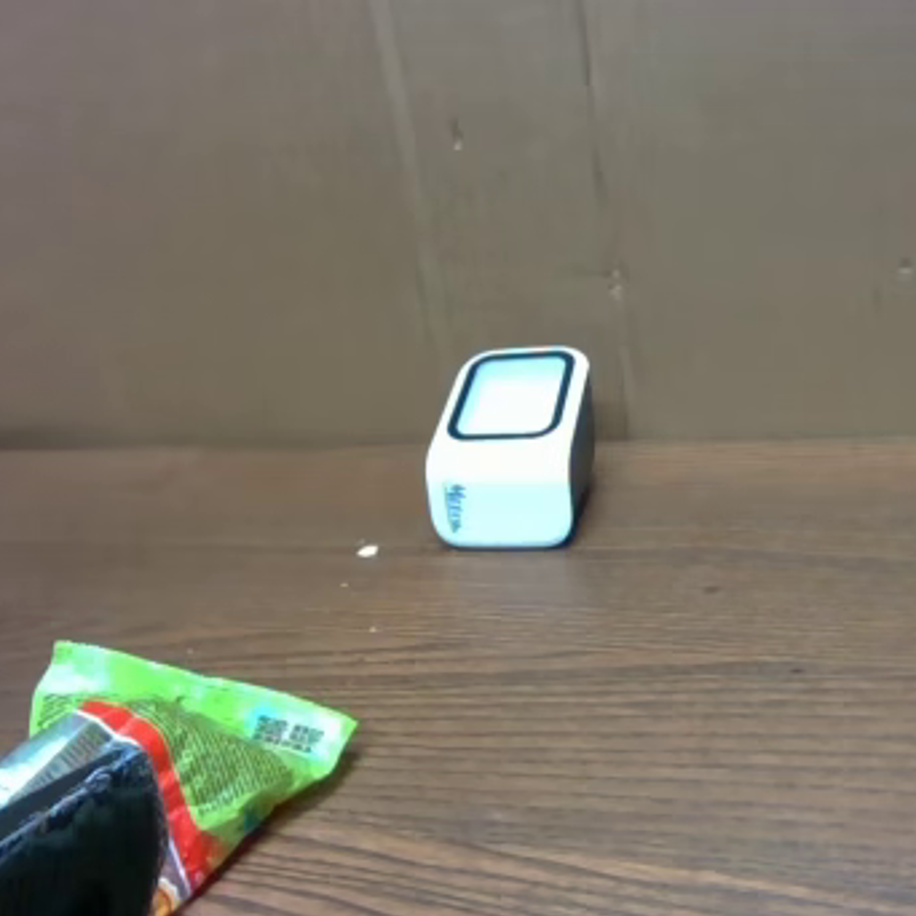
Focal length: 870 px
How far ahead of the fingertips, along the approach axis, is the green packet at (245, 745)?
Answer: 20.5 centimeters
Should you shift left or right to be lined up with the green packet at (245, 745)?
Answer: left
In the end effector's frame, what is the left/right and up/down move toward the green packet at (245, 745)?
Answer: left: 13.8 centimeters, down: 17.6 centimeters
